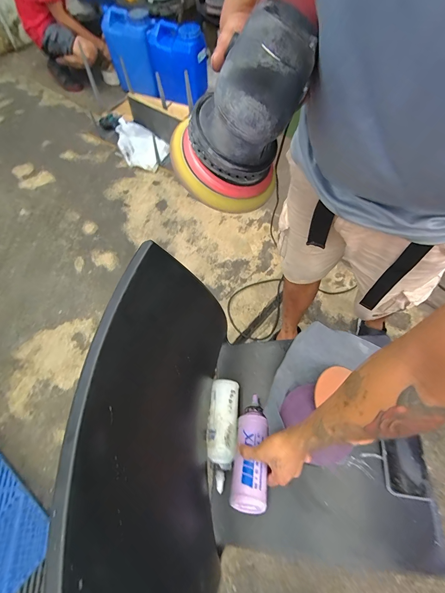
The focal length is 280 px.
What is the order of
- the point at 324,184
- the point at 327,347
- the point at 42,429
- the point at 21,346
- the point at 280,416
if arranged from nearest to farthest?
the point at 324,184
the point at 280,416
the point at 327,347
the point at 42,429
the point at 21,346

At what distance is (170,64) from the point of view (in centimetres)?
149.4

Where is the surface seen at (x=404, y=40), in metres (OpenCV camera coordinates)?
(0.114, -0.160, 0.177)

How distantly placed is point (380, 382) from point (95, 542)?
1.015 feet

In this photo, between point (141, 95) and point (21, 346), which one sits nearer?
point (21, 346)

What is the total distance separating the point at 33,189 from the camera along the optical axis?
1.531 metres

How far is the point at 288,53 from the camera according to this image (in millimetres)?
253

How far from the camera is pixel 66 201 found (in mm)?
1482

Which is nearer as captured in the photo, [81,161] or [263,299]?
[263,299]

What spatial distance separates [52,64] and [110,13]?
482mm

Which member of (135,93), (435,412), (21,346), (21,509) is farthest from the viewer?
(135,93)

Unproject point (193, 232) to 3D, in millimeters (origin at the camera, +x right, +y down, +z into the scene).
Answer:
(-141, -309, 1364)

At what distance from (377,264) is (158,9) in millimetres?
1963

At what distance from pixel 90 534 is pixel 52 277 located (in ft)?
4.141

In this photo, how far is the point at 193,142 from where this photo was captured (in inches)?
12.64

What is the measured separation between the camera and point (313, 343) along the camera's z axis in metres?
0.648

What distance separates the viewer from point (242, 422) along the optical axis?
1.809ft

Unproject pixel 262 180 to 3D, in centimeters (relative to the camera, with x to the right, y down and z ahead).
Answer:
(5.0, -14.6, 35.5)

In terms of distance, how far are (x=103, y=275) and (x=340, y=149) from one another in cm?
114.8

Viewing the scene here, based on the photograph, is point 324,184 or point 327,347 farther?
point 327,347

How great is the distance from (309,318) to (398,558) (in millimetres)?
781

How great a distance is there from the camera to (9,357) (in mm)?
1118

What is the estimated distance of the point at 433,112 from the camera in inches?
7.38
